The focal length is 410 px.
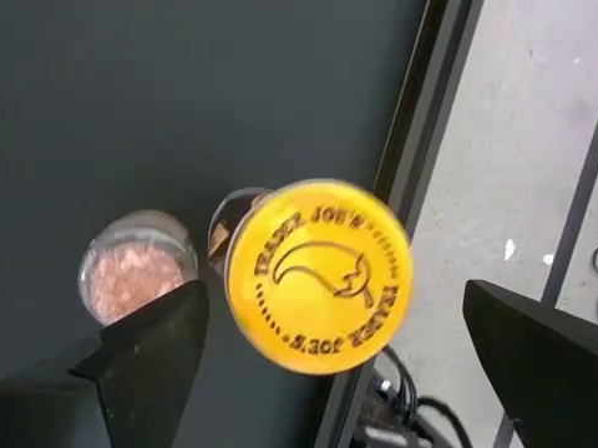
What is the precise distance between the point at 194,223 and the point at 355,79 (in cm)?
10.8

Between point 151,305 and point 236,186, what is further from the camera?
point 236,186

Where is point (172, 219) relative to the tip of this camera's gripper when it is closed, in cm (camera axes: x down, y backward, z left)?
(-2.1, -7.0, 6.6)

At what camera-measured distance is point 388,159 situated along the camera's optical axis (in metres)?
0.212

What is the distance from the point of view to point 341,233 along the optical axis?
0.335 ft

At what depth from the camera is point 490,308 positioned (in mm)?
94

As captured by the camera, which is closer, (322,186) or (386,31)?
(322,186)

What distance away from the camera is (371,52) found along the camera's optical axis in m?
0.205

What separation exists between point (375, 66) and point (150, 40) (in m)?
0.109

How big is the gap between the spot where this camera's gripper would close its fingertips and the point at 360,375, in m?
0.120

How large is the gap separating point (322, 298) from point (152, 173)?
0.387 ft

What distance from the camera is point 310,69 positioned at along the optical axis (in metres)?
0.198

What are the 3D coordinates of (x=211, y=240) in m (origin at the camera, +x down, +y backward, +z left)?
(0.008, -0.190, 0.042)

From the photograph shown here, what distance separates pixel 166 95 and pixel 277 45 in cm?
5.7

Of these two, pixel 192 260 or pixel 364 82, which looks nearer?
pixel 192 260

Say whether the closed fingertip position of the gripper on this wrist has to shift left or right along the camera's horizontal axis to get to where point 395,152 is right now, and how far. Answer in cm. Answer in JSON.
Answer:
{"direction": "right", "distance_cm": 4.0}

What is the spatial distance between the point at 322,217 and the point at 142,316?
1.85 inches

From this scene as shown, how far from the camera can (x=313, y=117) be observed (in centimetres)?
20.2

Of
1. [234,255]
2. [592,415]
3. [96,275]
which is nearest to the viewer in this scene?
[592,415]

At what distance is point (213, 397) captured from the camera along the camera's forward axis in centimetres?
20.7

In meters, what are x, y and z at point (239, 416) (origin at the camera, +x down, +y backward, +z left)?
(0.102, -0.213, 0.032)

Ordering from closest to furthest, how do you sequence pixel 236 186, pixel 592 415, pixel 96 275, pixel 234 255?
pixel 592 415
pixel 234 255
pixel 96 275
pixel 236 186

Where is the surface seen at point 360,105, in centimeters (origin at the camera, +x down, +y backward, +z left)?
(-6.1, -20.8, -3.2)

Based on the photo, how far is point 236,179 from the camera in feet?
0.641

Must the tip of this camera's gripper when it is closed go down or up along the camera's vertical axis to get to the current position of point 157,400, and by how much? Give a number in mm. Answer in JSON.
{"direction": "down", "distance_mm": 17}

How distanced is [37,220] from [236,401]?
0.427 ft

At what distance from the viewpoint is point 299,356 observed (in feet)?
0.336
